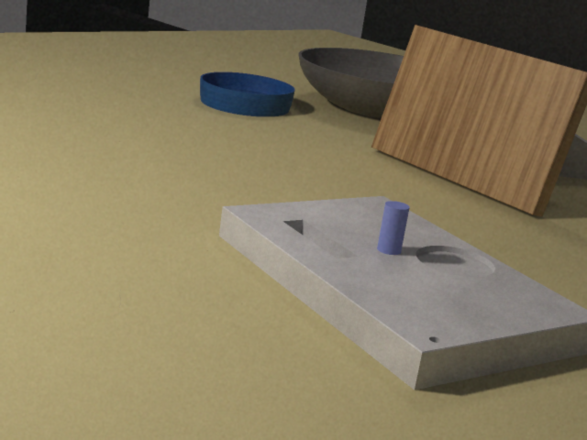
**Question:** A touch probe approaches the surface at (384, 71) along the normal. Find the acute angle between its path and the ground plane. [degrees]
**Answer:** approximately 36 deg

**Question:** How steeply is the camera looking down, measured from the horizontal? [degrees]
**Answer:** approximately 19 deg

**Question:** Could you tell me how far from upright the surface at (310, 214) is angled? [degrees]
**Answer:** approximately 90 deg

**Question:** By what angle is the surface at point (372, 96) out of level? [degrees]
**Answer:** approximately 56 deg

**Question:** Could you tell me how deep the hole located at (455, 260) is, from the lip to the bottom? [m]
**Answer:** approximately 0.003 m

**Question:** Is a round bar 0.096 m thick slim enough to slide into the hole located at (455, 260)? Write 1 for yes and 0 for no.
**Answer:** 0

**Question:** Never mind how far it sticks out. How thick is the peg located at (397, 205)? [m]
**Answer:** approximately 0.013 m

